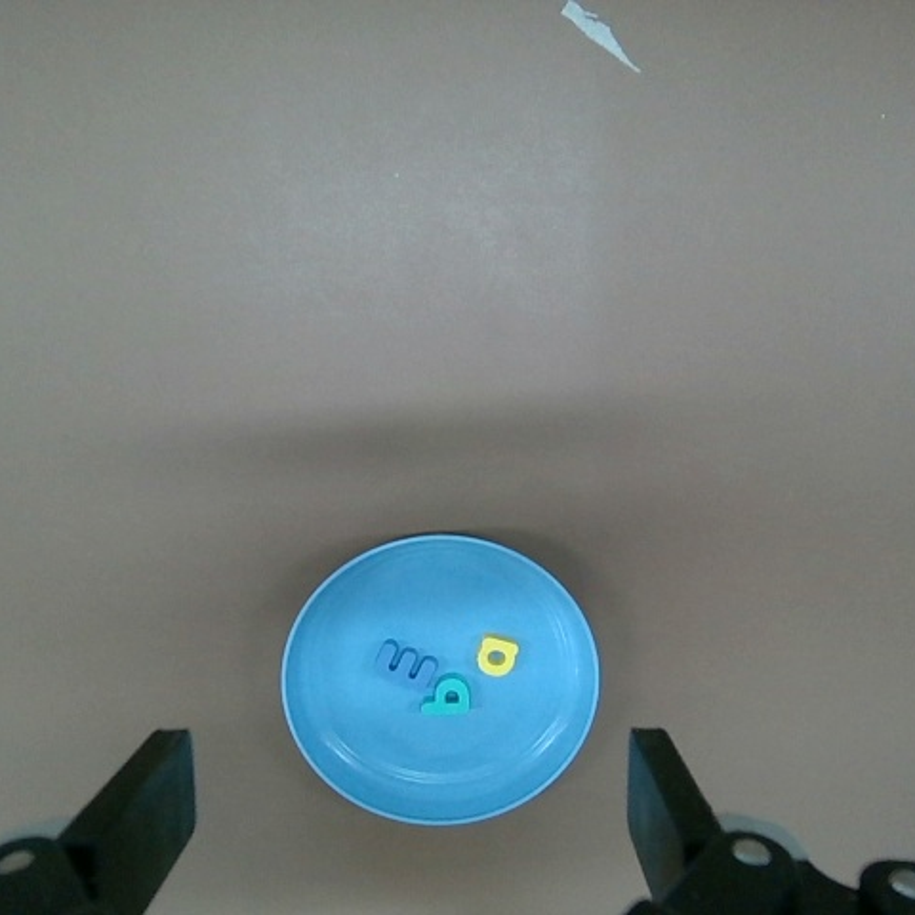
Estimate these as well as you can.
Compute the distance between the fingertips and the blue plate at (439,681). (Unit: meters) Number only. 0.322
